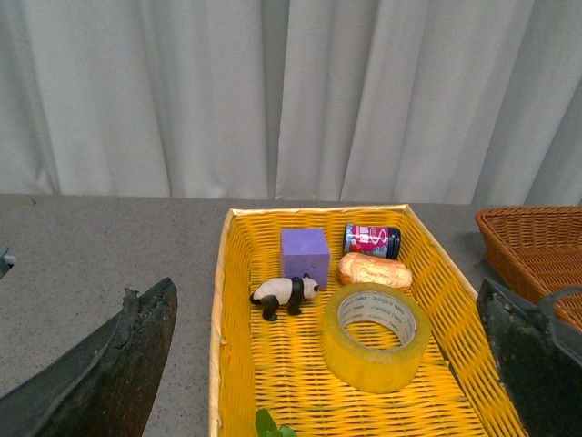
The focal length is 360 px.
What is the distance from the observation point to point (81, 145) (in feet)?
2.041

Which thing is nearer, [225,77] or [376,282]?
[376,282]

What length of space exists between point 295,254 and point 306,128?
0.253 metres

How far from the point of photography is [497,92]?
24.02 inches

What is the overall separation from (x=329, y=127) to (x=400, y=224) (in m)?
0.207

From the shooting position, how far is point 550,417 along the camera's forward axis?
75mm

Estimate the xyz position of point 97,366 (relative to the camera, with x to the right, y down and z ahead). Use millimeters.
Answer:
(-35, 26, 66)

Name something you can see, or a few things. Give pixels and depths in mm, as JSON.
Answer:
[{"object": "pale curtain", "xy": [291, 91], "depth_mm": 564}]

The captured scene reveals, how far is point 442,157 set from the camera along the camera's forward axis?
26.38 inches

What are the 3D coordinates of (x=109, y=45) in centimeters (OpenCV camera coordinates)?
(-26.9, -26.5, 53.5)

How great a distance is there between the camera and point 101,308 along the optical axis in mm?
452

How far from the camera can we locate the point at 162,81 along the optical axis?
58.4 cm

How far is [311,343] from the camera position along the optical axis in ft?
1.374

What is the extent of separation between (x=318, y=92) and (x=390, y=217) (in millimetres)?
229

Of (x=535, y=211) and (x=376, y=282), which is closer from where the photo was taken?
(x=376, y=282)

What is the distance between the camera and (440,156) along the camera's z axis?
0.670 meters

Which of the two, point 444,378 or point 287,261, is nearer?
point 444,378

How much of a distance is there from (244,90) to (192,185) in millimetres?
209
